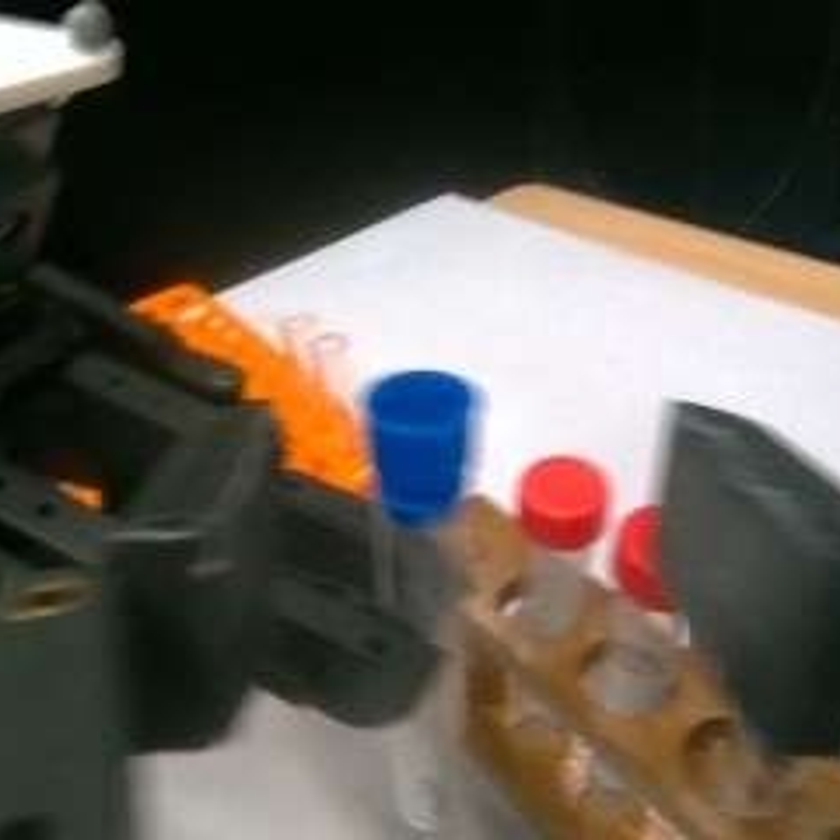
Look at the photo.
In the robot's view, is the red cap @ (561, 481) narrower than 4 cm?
Yep.
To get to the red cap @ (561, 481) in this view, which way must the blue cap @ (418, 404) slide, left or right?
right
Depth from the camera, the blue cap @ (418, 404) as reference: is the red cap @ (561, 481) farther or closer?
farther
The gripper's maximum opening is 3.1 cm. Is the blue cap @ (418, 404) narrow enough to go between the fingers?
Yep.
